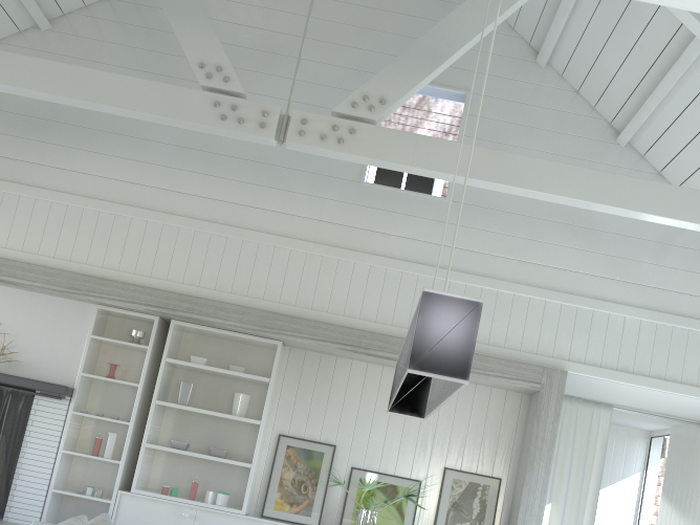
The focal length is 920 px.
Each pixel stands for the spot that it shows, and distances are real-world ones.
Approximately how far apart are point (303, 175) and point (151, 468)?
2817 mm

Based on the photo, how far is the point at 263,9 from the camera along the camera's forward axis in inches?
326

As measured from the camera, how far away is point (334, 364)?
7.91m

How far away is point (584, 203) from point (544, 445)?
2.57m

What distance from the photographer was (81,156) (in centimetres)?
797

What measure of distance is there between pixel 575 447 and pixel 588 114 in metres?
3.13

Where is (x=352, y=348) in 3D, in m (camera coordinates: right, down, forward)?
(0.02, 0.70, 7.51)

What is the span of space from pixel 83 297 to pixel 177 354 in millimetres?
951

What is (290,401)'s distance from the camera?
7.84m

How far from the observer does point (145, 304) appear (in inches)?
299

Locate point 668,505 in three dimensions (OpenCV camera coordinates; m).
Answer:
(3.24, 2.47, 9.13)

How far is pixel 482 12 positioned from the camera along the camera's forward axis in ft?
18.9

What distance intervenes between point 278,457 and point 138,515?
47.7 inches

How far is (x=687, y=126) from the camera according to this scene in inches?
279

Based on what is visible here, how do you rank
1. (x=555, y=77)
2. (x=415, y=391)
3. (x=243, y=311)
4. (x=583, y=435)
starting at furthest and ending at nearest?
(x=583, y=435) > (x=555, y=77) > (x=243, y=311) > (x=415, y=391)

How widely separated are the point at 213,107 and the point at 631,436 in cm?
695

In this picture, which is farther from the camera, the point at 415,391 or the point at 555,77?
the point at 555,77

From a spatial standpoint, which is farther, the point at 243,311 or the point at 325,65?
the point at 325,65

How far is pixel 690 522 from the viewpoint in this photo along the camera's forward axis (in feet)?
27.7

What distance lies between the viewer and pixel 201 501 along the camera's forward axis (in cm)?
753

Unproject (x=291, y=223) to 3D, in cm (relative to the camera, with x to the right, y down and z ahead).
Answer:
(-49, -32, 783)

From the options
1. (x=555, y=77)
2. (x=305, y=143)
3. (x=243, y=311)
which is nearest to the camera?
(x=305, y=143)

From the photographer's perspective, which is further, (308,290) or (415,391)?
(308,290)
